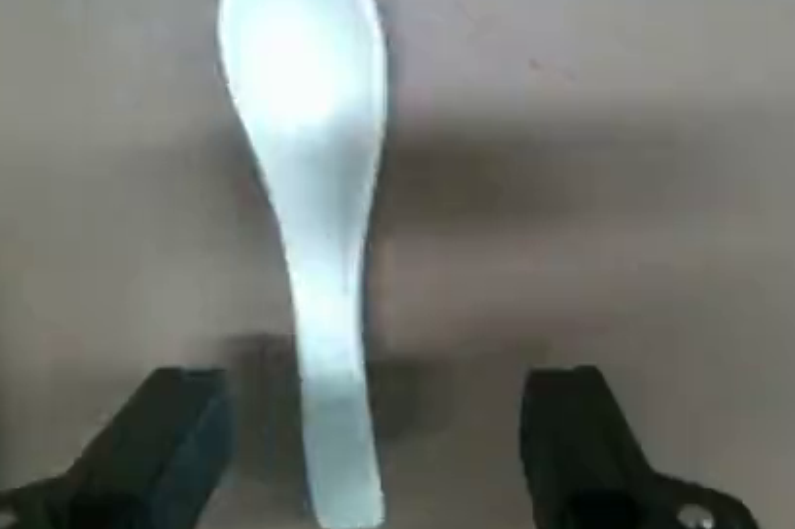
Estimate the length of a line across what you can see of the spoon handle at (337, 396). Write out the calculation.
Physical size ≈ 1.6 cm
Opposite edges: (303, 400), (366, 393)
Size in pixels = √((366 - 303)² + (400 - 393)²) = 63 px
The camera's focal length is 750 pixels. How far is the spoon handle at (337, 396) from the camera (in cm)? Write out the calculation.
Depth = focal length · physical size / size in pixels = 750 · 1.6 / 63 = 19.0 cm
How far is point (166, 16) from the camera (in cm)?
17.9
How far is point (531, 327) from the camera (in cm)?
18.8
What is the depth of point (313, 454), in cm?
18.8
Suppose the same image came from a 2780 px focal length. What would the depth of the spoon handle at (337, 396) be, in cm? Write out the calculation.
Depth = focal length · physical size / size in pixels = 2780 · 1.6 / 63 = 70.6 cm
